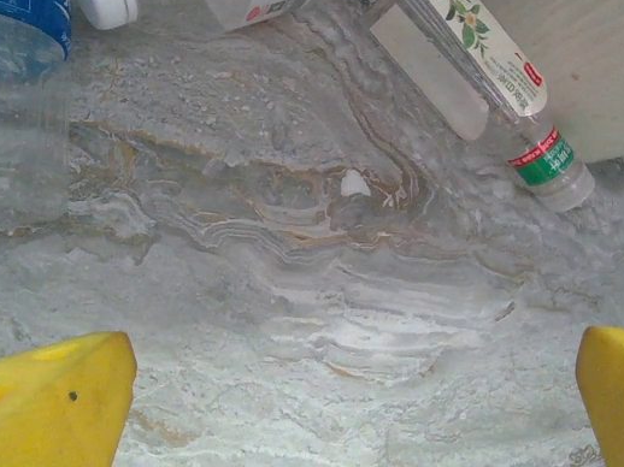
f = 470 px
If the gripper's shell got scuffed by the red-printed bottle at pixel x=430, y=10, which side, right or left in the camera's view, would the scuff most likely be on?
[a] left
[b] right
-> b
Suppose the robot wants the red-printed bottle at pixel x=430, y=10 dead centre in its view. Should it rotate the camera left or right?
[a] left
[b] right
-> b
